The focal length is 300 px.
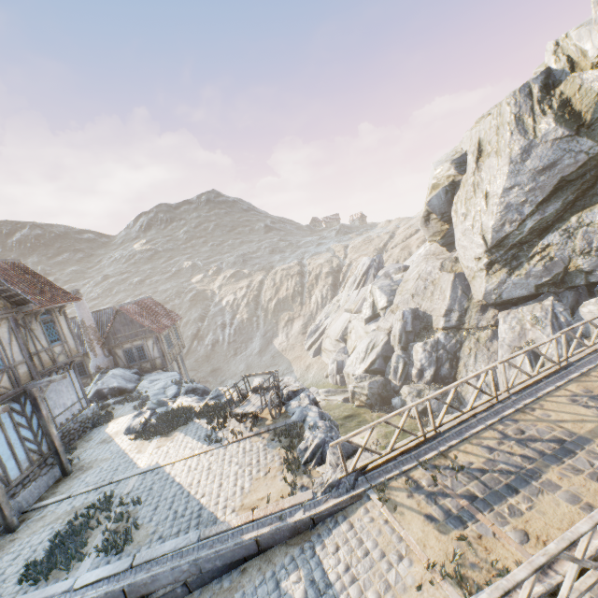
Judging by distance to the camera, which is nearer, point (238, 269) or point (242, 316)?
point (242, 316)

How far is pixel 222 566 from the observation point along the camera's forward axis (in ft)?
23.7

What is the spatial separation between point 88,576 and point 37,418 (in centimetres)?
766

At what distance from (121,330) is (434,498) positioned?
24.7 metres

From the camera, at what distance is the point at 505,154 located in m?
19.8

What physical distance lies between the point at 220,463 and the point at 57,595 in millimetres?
4661

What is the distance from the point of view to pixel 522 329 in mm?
20703

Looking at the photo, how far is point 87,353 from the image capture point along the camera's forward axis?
976 inches

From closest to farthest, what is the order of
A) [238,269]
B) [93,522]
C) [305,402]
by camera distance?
1. [93,522]
2. [305,402]
3. [238,269]

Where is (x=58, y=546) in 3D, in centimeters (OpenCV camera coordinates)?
(-683, 701, 848)

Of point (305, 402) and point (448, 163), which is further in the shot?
point (448, 163)

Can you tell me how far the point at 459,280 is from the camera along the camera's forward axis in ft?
86.9

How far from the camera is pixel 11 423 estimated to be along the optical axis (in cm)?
1113

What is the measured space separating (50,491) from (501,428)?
16041 mm

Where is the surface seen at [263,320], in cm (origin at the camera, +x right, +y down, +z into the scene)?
(-650, 380, 5406)

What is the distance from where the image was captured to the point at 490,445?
8023 mm

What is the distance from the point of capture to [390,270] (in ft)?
127

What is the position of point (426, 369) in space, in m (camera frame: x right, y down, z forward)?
(10.94, 6.05, 25.66)

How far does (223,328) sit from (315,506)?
48.4 m

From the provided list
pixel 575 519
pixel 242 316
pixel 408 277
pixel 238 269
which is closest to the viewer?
pixel 575 519

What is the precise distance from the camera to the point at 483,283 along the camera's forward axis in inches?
889

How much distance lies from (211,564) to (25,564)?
5379 mm

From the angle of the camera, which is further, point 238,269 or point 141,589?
point 238,269
